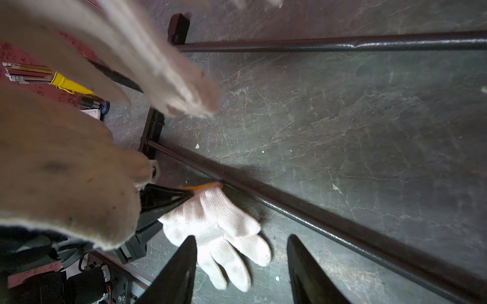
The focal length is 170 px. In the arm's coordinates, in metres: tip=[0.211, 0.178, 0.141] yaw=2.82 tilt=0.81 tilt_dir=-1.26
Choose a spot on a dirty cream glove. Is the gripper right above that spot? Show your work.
Dirty cream glove: at (207, 217)
Going straight down, the gripper lands at: (295, 212)
Gap right in the image ≈ -0.097 m
Gap up in the image ≈ -0.010 m
Image right, in the arm's axes = (cos(yaw), sin(yaw)) = (cos(2.82), sin(2.82)) = (-0.949, 0.316)
Image up, in the arm's axes = (-sin(yaw), cos(yaw)) = (-0.316, -0.949)
Move = gap right × image right + gap up × image up = -0.097 × (-0.949, 0.316) + (-0.010) × (-0.316, -0.949) = (0.095, -0.021) m
New position = tip + move = (0.211, 0.178) + (0.095, -0.021) = (0.306, 0.157) m
Distance to move = √(0.095² + (-0.021)²) = 0.097 m
Lined up (within 0.02 m)? 0.097 ≥ 0.02, so no
